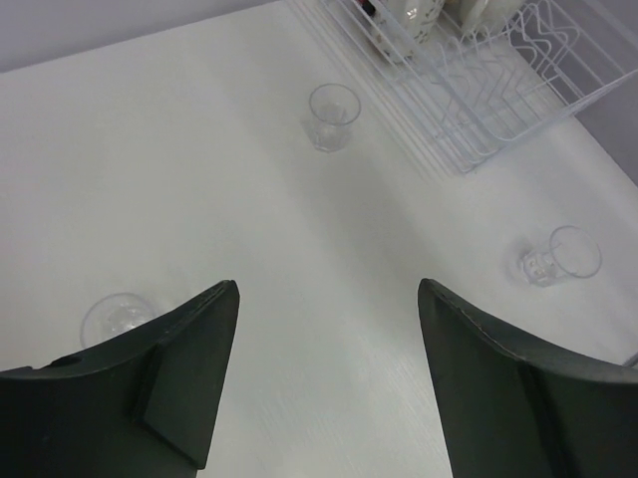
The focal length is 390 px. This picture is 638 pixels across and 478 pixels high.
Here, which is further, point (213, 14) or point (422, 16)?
point (213, 14)

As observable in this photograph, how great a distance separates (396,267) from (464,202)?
5.50 inches

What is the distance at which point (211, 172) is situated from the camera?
490mm

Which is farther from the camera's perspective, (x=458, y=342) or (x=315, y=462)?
(x=315, y=462)

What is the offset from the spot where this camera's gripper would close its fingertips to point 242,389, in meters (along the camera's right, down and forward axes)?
(-0.086, 0.137, 0.254)

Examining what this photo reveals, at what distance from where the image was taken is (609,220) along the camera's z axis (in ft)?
1.801

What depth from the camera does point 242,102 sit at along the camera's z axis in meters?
0.536

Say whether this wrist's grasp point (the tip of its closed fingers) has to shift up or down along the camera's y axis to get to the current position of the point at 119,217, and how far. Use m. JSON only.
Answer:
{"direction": "up", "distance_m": 0.045}

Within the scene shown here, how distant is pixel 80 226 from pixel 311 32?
434 mm

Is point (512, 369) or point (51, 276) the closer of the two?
point (512, 369)

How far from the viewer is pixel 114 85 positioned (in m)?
0.517

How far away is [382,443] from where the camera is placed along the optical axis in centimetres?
40.3

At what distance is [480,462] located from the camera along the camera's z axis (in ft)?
0.287

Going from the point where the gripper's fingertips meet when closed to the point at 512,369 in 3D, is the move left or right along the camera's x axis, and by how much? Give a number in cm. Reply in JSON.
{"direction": "right", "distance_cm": 3.4}

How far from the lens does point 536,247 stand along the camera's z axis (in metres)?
0.515

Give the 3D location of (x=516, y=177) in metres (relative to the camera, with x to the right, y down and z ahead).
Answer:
(0.276, -0.089, 0.554)

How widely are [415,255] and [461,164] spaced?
161 mm

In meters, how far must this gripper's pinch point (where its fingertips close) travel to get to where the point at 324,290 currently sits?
0.307

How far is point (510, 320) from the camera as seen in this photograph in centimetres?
47.3

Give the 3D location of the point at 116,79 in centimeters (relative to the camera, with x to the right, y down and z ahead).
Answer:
(-28.1, -21.7, 52.0)

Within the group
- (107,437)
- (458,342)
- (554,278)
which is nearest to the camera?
(107,437)

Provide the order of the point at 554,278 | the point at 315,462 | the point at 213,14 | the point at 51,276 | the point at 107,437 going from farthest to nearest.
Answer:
the point at 213,14 > the point at 554,278 > the point at 51,276 > the point at 315,462 > the point at 107,437

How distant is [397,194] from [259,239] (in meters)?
0.190

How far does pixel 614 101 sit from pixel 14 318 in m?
0.850

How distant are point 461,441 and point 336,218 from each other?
39.8cm

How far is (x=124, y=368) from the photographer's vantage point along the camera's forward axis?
69 mm

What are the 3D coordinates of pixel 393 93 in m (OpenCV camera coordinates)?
(0.103, -0.219, 0.580)
